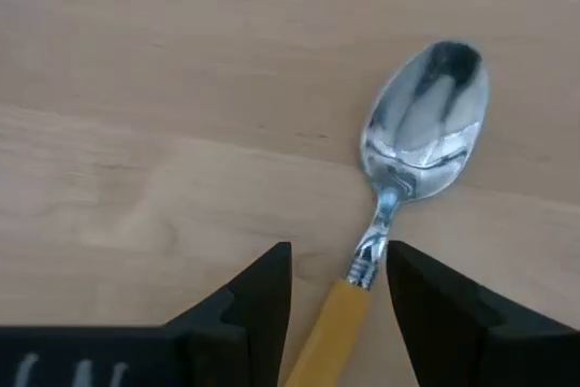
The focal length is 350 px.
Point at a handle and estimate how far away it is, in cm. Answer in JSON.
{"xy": [335, 316], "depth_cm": 10.8}
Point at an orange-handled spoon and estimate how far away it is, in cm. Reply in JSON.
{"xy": [410, 129], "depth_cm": 11.4}
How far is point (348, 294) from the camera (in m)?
0.109
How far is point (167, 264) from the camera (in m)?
0.111
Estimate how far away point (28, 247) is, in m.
0.109
